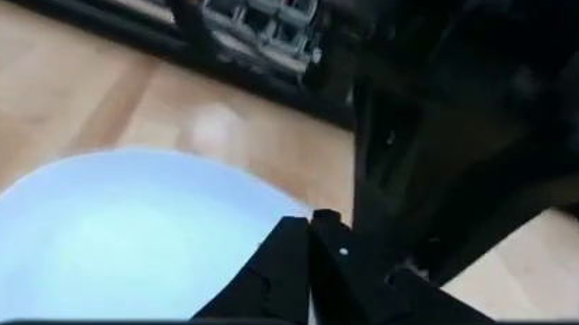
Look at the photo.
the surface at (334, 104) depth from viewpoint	18.8 inches
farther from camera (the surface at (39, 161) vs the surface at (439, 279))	The surface at (39, 161)
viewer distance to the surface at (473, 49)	4.4 inches
